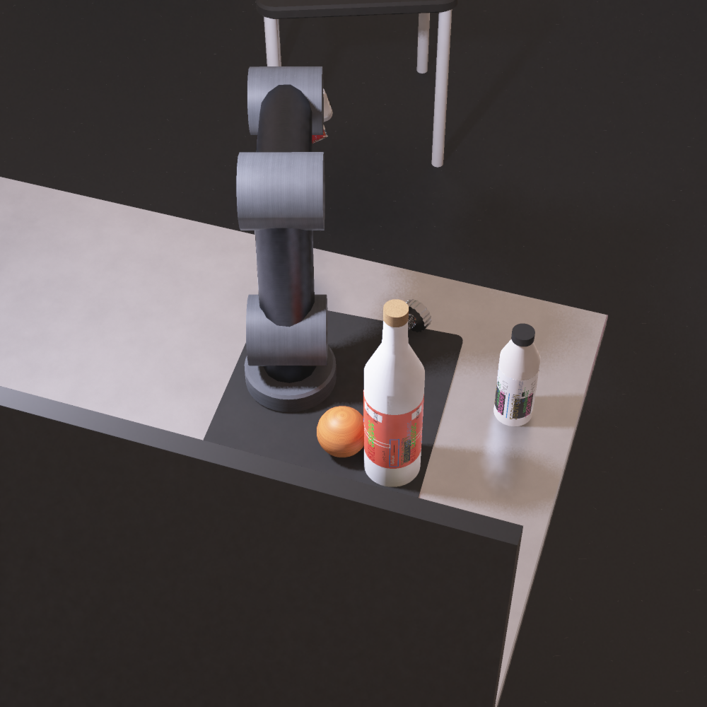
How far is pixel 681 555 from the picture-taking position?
2.378 m

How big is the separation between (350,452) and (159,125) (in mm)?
1738

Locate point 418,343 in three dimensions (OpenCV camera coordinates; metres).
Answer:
(0.096, -0.015, 1.899)

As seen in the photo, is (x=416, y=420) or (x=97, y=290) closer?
(x=416, y=420)

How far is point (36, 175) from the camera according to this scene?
3114 mm

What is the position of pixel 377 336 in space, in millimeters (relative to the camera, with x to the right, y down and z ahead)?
(36, -24, 1908)

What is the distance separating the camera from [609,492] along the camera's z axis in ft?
8.117

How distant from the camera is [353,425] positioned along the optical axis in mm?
1715

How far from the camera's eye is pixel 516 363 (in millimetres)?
1708

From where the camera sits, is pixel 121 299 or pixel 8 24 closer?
pixel 121 299

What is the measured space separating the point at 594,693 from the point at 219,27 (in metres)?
2.122

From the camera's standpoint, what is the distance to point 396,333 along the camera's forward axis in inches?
60.55

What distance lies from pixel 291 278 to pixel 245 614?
543 mm

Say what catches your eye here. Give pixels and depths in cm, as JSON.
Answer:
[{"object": "bottle", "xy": [517, 377], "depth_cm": 172.0}]

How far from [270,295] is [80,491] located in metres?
0.558

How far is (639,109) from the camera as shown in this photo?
3.272 m

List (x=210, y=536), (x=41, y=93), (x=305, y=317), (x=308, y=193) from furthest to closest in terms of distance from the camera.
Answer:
(x=41, y=93) → (x=305, y=317) → (x=308, y=193) → (x=210, y=536)

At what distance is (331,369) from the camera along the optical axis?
1.819 metres
